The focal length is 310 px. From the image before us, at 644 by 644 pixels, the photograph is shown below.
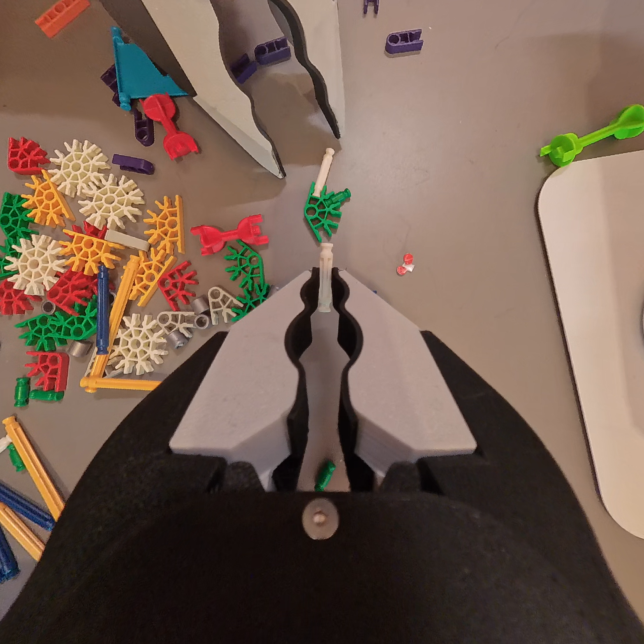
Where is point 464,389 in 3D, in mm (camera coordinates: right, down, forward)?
(35, 16, 77)

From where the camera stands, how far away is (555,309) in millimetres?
193

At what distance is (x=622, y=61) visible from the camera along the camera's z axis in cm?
19.2

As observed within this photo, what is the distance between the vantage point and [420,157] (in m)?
0.198

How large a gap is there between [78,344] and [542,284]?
0.290 meters

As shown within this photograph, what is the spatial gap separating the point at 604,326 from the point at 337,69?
21.5cm

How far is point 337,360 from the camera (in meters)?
0.199

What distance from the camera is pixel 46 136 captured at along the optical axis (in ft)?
0.680

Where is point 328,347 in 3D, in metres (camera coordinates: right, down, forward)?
(0.004, 0.015, 0.199)

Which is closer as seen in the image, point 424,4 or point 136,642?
point 136,642

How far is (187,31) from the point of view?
0.128 m

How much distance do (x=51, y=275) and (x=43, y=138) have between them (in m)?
0.099

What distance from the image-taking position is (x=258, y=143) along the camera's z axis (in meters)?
0.170

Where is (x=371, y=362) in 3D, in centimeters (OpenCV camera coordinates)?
(1.3, 1.1, 8.5)

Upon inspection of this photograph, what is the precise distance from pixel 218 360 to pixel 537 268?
201 millimetres

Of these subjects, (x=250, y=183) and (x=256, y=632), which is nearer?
(x=256, y=632)

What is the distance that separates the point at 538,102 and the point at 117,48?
10.96 inches

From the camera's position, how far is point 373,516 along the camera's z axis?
0.052m

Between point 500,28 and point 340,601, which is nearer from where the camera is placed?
point 340,601

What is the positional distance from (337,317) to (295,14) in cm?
15.4

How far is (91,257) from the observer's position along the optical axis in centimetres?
19.3
